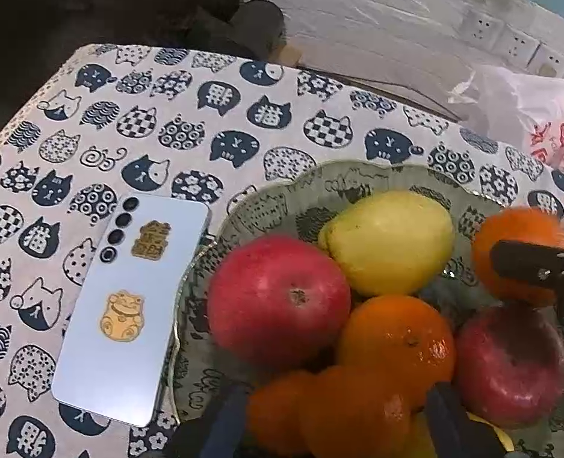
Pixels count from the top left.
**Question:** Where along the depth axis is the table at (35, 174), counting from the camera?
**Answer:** That's 27.8 cm.

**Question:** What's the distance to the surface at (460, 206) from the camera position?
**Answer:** It's about 23.2 cm away.

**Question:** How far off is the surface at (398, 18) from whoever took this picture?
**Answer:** Around 69.9 cm.

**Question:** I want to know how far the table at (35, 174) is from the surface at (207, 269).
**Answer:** Approximately 21.5 cm.

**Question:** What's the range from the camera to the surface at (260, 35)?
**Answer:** Estimated at 70.5 cm.

